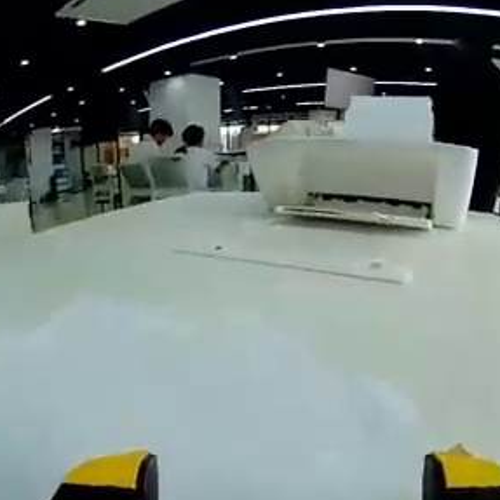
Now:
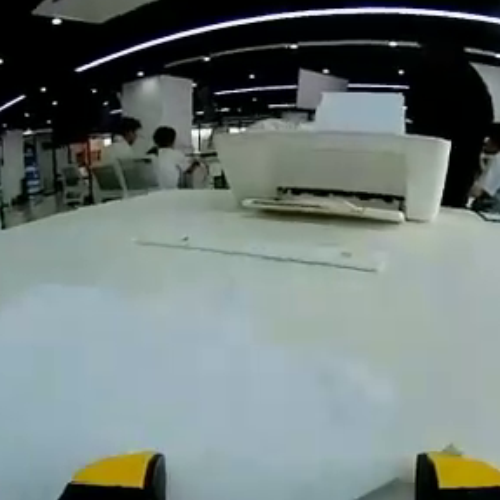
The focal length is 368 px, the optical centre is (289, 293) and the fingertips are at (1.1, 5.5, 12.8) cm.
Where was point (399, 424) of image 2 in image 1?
[421, 432]
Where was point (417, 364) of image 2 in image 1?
[441, 376]
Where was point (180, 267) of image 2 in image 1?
[207, 277]
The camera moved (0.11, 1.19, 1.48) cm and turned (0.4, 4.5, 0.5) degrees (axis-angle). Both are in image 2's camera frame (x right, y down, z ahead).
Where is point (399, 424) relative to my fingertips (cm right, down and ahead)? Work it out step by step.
Same point in image 1: (421, 432)
Lens distortion: too large to triangulate
Depth ~ 14.1 cm
Right of the camera ~ 4.6 cm
Down from the camera ~ 5.5 cm
Offset = (right, down, depth) - fingertips = (4.6, 5.5, 14.1) - (1.1, 5.5, 12.8) = (3.5, 0.0, 1.3) cm
Would the fingertips close on that exact spot? maybe
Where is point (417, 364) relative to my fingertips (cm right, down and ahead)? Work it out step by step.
Same point in image 1: (441, 376)
Lens distortion: too large to triangulate
Depth ~ 18.4 cm
Right of the camera ~ 6.8 cm
Down from the camera ~ 3.8 cm
Offset = (right, down, depth) - fingertips = (6.8, 3.8, 18.4) - (1.1, 5.5, 12.8) = (5.7, -1.7, 5.6) cm
Would the fingertips close on that exact spot? no
